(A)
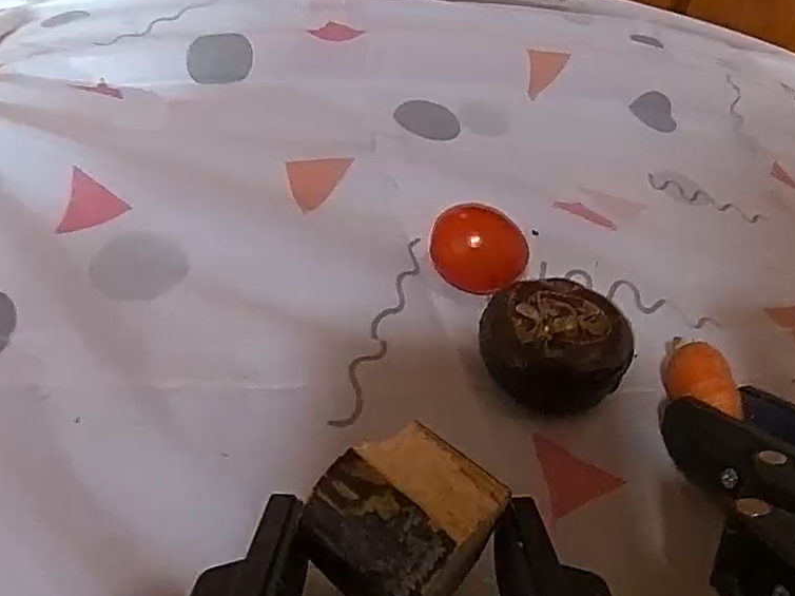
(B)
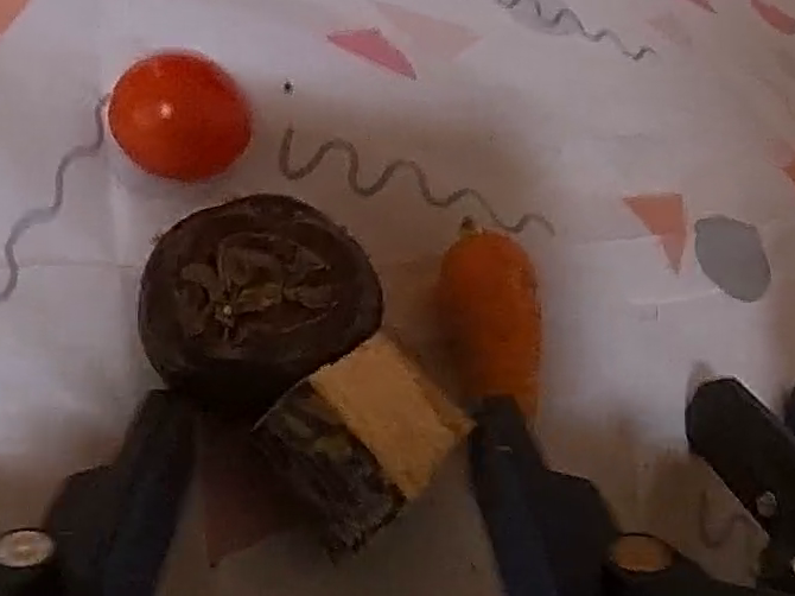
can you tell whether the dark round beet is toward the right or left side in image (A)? right
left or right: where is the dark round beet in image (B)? left
